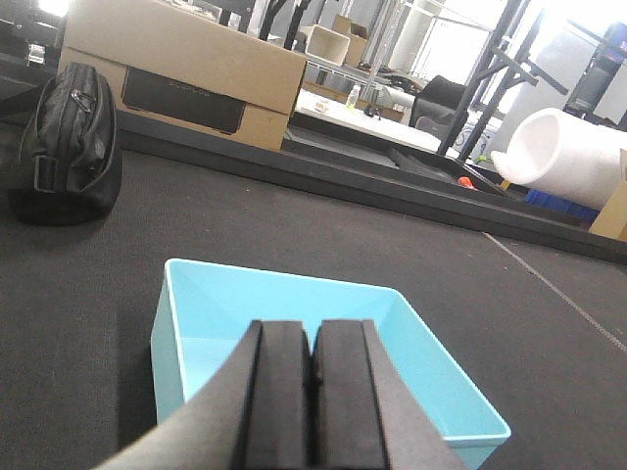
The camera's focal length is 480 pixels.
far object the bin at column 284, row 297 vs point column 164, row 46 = point column 164, row 46
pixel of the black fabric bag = column 64, row 147
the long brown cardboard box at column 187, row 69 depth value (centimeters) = 102.5
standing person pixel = not in this picture
